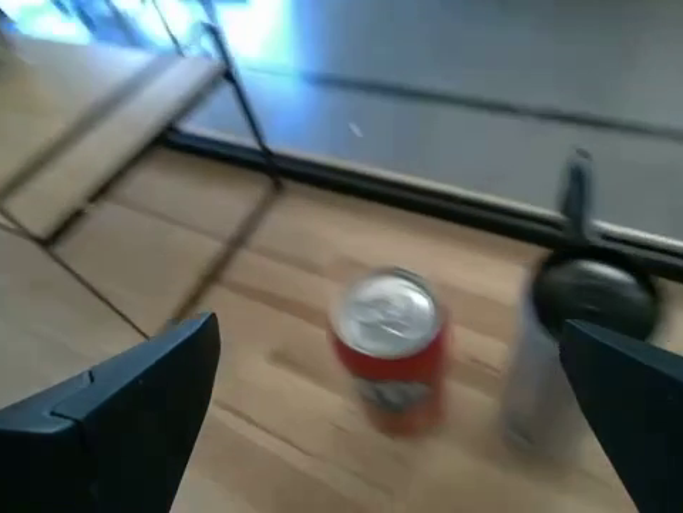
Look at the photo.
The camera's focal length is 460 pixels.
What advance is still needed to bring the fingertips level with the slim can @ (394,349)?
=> 10.1 centimeters.
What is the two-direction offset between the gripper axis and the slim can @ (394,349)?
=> Right 0.8 centimeters, down 6.7 centimeters.
